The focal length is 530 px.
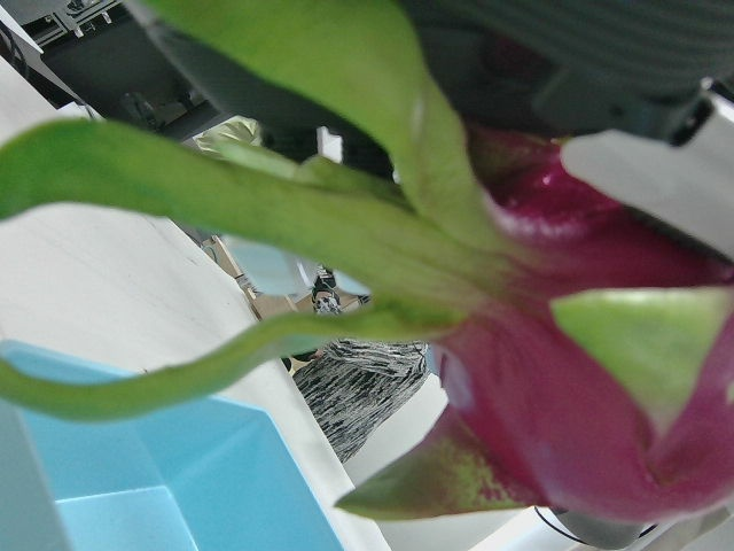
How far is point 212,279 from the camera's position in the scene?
1.27 m

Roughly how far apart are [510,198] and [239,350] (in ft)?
0.20

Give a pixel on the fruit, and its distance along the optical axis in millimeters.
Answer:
(574, 380), 101 millimeters

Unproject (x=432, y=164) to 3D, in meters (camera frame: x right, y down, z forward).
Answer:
(0.011, -0.018, 0.087)

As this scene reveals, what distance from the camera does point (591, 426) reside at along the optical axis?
104 mm

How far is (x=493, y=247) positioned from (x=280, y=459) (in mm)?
398

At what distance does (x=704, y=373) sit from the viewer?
0.303 feet

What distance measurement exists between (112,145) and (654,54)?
3.13 inches

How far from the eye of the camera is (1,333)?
362 millimetres

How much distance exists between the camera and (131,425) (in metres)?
0.33

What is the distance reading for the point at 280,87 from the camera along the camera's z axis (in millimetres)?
90

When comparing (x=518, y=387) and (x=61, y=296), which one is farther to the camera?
(x=61, y=296)

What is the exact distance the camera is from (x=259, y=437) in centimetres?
45.3

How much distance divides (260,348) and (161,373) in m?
0.02

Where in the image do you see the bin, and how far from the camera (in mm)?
(173, 483), 443 mm

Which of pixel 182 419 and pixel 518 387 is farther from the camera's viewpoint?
pixel 182 419

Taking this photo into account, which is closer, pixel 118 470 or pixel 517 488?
pixel 517 488

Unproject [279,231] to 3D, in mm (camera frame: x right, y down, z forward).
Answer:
(-15, -7, 92)

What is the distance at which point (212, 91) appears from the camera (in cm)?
9.5
